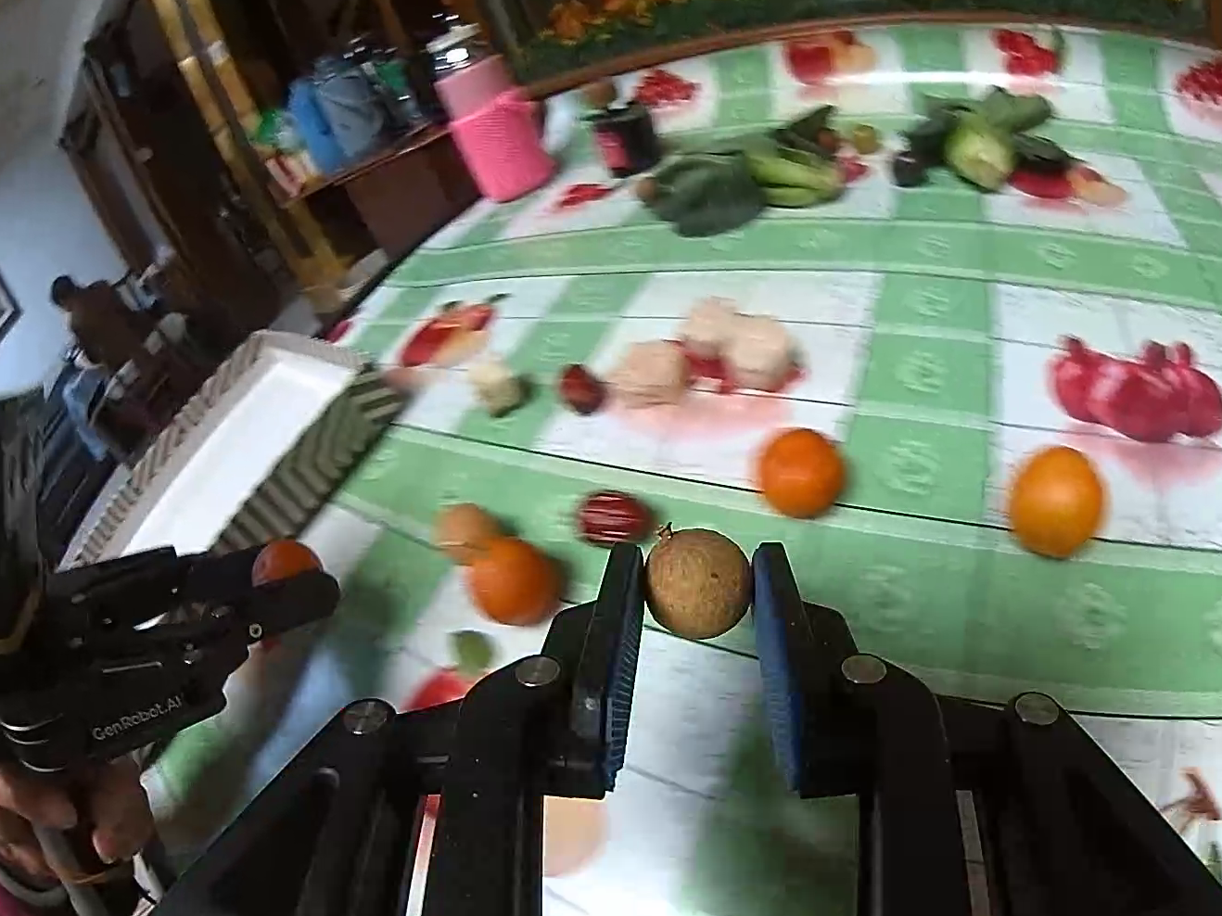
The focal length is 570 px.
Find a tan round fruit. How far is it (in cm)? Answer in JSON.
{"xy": [699, 579], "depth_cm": 11.0}
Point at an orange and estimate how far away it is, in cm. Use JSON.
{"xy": [1054, 509], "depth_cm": 14.0}
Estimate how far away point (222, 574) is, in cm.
16.4
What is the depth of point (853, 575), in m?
0.173
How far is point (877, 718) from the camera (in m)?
0.066
